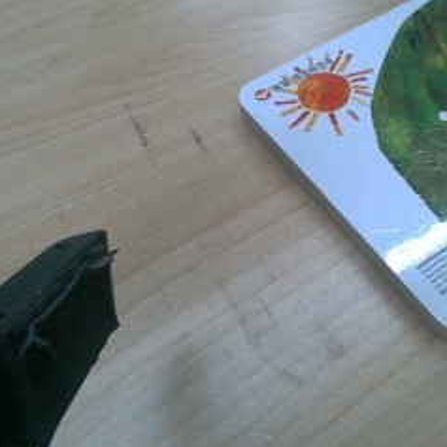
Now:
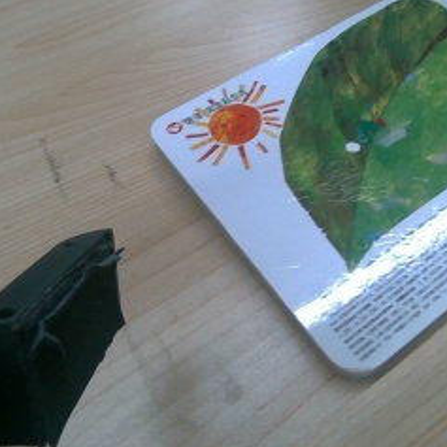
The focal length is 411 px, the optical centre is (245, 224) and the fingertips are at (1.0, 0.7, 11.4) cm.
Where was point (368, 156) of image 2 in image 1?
out of view
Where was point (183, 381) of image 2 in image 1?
[286, 338]
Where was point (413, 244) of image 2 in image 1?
out of view
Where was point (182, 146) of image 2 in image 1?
[271, 112]
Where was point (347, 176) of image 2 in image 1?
[443, 144]
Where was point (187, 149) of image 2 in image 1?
[277, 116]
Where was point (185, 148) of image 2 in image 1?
[275, 114]
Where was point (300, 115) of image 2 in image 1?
[390, 84]
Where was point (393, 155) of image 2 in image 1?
out of view
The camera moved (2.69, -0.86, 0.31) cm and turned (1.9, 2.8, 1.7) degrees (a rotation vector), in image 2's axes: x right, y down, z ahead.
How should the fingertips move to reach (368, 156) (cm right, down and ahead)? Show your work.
In image 1: out of view, so can't triangulate
Depth by eye ~ 15.6 cm
Right of the camera = (x - centre x) * depth / focal length = (368 - 245) * 15.6 / 411 = 4.7 cm
Down from the camera = (y - centre y) * depth / focal length = (156 - 224) * 15.6 / 411 = -2.6 cm
From the fingertips = (right, down, depth) - fingertips = (4.7, -2.6, 15.6) - (1.0, 0.7, 11.4) = (3.7, -3.3, 4.2) cm
Would the fingertips close on that exact spot? no
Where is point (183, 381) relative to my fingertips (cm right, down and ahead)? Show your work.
In image 1: (286, 338)
Lens distortion: small
Without the rotation = (286, 338) rotated by (-1.9, -2.8, -1.7) degrees = (270, 351)
Disparity in x = 270 - 183 = 87 px
Pixels from centre = 270 - 245 = 25 px
Depth = (focal length * move right - pixels from centre * move ahead) / disparity = (411 * 2.69 - 25 * 0.31) / 87 = (1105.59 - 7.75) / 87 = 1097.84 / 87 = 12.6 cm
Right of the camera = (x - centre x) * depth / focal length = (183 - 245) * 12.6 / 411 = -1.9 cm
Down from the camera = (y - centre y) * depth / focal length = (381 - 224) * 12.6 / 411 = 4.8 cm
From the fingertips = (right, down, depth) - fingertips = (-1.9, 4.8, 12.6) - (1.0, 0.7, 11.4) = (-2.9, 4.1, 1.2) cm
Would the fingertips close on that exact spot? no
